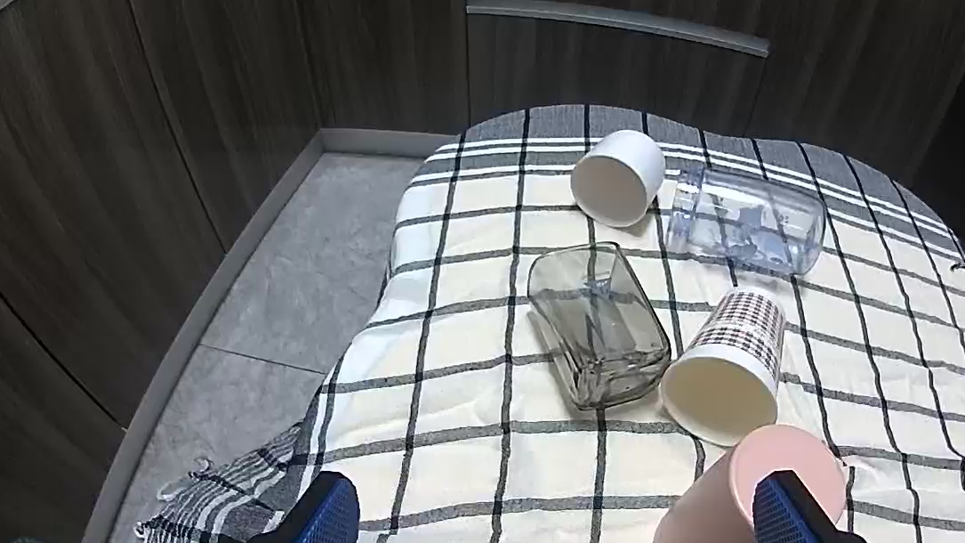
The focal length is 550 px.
Operator: Hey, how wide's the white cup at (618, 176)?
Robot: roughly 83 millimeters
Operator: Let me know the depth of the brown-patterned paper cup at (722, 390).
Robot: roughly 309 millimeters
